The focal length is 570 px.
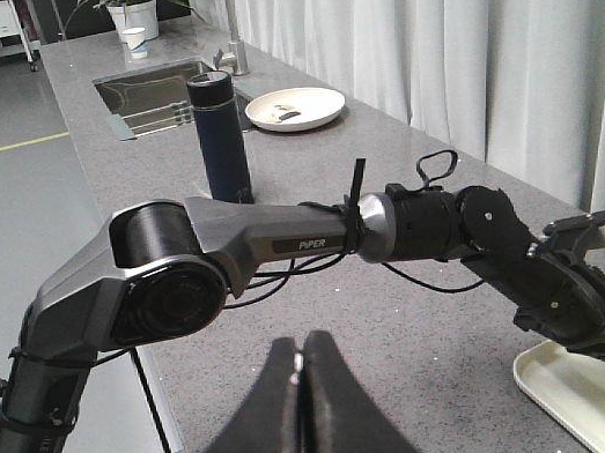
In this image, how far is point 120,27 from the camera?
2.065m

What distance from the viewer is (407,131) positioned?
1160 millimetres

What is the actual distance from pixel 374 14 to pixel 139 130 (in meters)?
0.587

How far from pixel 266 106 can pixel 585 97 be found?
70.8 centimetres

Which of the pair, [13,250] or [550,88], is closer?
[550,88]

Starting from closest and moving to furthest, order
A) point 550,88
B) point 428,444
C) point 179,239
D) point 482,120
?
point 179,239
point 428,444
point 550,88
point 482,120

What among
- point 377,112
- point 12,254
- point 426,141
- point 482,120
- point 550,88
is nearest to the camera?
point 550,88

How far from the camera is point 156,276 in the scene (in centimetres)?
33.4

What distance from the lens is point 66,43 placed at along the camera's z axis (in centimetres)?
226.1

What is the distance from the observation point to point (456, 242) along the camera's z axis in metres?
0.445

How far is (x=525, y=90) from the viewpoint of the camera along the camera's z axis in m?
0.886

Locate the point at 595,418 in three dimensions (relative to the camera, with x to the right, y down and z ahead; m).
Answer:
(0.268, 0.176, 0.531)

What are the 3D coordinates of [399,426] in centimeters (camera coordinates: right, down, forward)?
(9.3, 19.1, 54.8)

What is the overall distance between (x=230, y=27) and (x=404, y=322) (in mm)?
1147

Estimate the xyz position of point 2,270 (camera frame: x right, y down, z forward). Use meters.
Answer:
(-1.282, 0.190, 2.445)

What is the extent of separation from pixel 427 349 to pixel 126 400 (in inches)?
55.25

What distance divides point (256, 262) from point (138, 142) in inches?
37.21

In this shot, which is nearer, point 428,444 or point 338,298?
point 428,444

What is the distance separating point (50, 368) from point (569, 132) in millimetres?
747

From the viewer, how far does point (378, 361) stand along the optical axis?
2.049 ft

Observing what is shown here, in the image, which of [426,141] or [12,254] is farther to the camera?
[12,254]

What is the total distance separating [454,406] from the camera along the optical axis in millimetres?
562

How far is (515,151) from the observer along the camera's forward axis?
0.942 m
